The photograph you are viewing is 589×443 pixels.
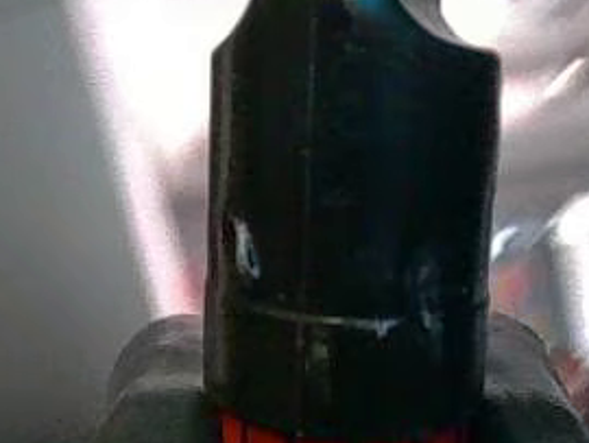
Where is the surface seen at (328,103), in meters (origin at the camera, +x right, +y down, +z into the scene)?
(0.002, -0.008, 0.062)

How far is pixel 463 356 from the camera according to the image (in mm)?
64

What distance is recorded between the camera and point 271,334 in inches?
2.50

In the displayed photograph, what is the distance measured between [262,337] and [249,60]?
19 mm

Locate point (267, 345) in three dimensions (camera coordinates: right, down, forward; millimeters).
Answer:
(-2, 9, 64)

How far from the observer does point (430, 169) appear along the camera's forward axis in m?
0.062

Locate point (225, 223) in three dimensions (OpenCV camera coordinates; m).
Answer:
(-0.005, 0.000, 0.065)

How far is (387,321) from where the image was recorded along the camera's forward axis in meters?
0.063

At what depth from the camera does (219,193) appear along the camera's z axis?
0.066m

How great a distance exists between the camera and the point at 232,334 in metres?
0.064

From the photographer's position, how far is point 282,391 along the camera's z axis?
6.4 cm

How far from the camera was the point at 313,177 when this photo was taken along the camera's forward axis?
62mm

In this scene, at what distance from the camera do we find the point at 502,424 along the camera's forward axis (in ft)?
0.211
